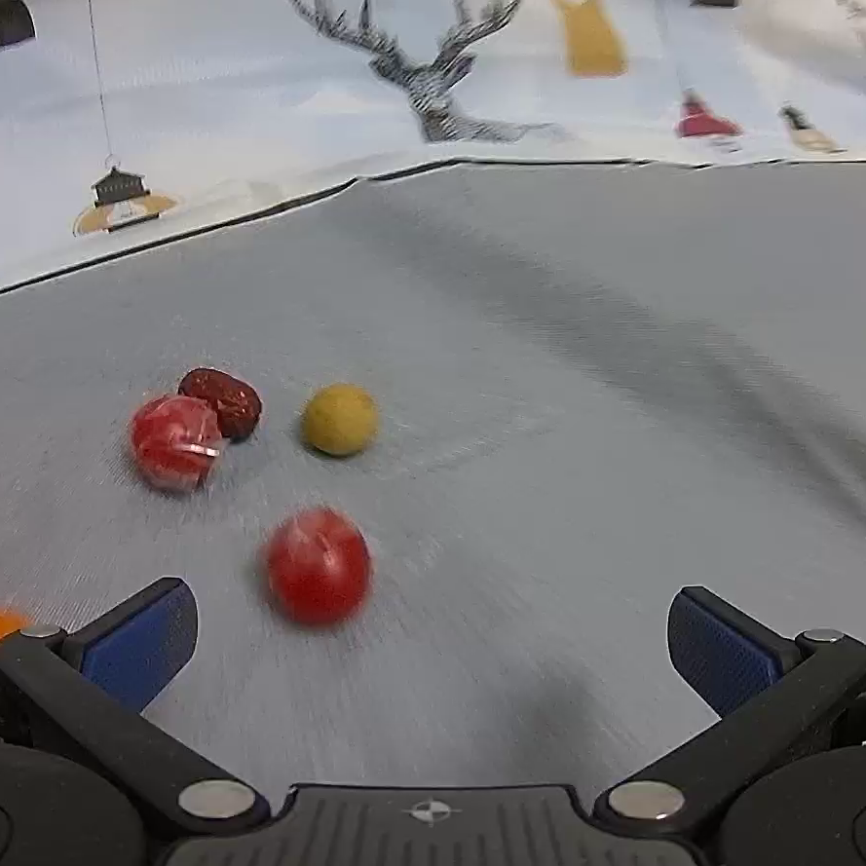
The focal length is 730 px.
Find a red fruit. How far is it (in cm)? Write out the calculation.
Pixel: (319, 561)
Edges: (309, 509), (326, 628)
Size in the image = sqrt((326 - 309)^2 + (628 - 509)^2) = 120 px
Actual size ≈ 3.3 cm
Distance = focal length * actual size / size in the image = 730 * 3.3 / 120 = 20.1 cm
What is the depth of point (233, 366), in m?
0.278
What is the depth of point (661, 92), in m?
0.567
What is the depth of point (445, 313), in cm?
31.3
